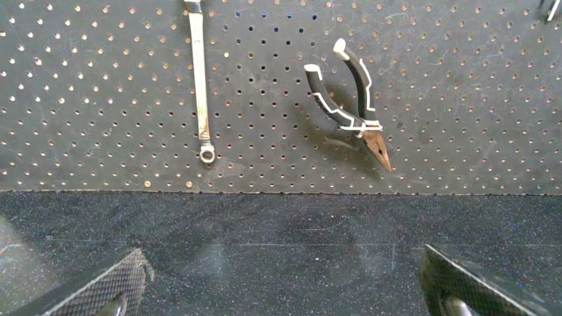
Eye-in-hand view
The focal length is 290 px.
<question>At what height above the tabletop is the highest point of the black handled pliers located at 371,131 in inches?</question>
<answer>7 in.</answer>
